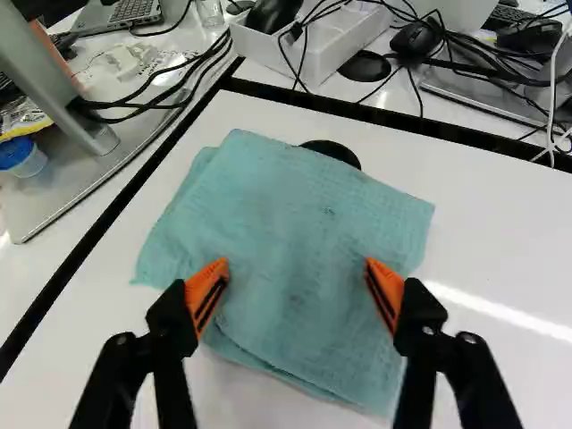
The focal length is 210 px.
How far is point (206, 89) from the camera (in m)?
0.376
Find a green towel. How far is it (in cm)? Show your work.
Pixel: (294, 222)
Edges: (252, 367), (339, 159)
Span in pixels = √((339 − 252)² + (367 − 159)²) = 225 px
True span ≈ 20.1 cm
Depth = focal length × true span ÷ span in pixels = 210 × 20.1 ÷ 225 = 18.8 cm
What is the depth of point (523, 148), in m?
0.267
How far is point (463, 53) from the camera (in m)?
0.340
